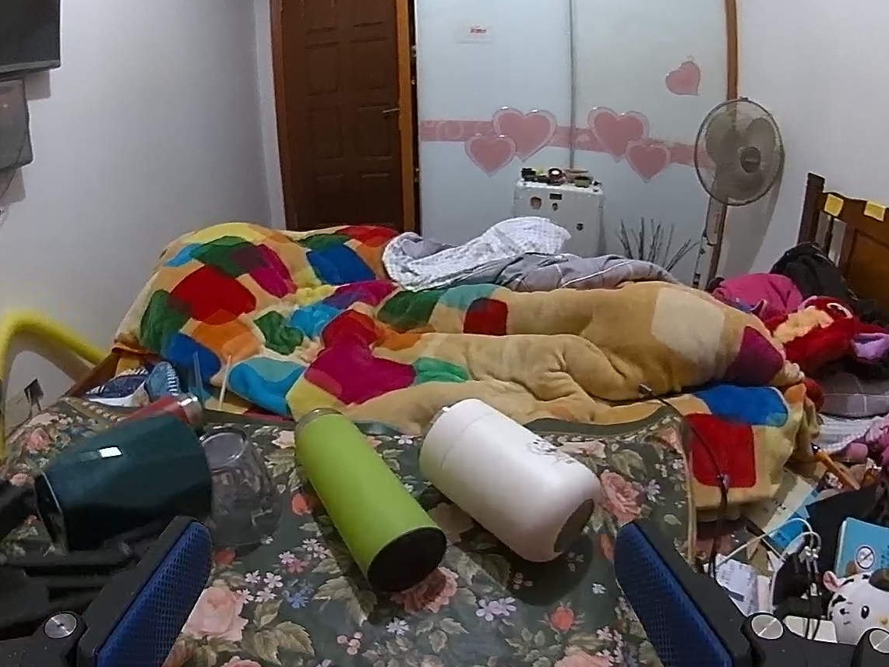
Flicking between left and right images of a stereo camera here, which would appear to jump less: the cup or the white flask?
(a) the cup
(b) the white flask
b
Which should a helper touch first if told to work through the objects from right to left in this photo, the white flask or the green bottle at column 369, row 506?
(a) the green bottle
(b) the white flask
b
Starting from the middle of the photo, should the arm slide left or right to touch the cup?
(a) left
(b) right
a
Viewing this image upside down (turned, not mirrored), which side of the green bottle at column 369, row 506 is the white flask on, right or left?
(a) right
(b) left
b
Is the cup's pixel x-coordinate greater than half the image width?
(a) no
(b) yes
a
